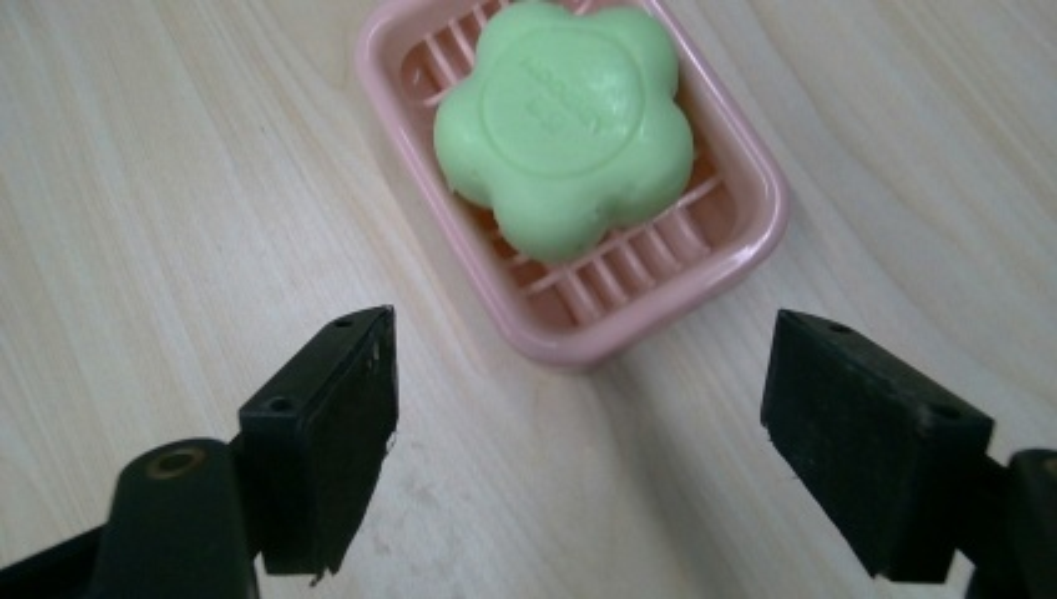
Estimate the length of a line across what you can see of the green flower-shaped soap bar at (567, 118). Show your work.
Real size ≈ 6.2 cm
Opposite edges: (450, 179), (676, 62)
Apparent size = √((676 − 450)² + (179 − 62)²) = 254 px
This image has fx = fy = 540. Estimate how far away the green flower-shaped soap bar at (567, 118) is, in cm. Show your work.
Distance = focal length × real size / apparent size = 540 × 6.2 / 254 = 13.2 cm
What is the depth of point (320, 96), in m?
0.196
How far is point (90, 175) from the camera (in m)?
0.203
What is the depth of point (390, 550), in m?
0.170
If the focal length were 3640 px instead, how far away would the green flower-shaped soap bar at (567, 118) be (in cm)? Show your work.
Distance = focal length × real size / apparent size = 3640 × 6.2 / 254 = 88.9 cm
